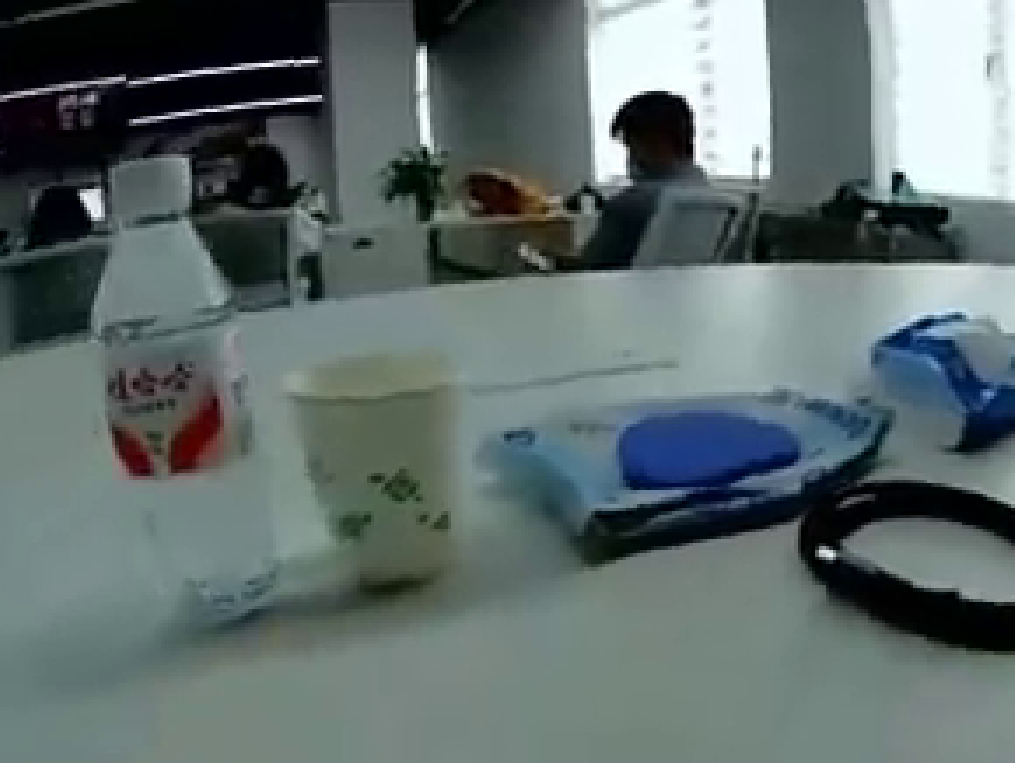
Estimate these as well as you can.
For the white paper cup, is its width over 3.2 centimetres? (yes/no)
yes

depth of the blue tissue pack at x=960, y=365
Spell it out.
forty-three centimetres

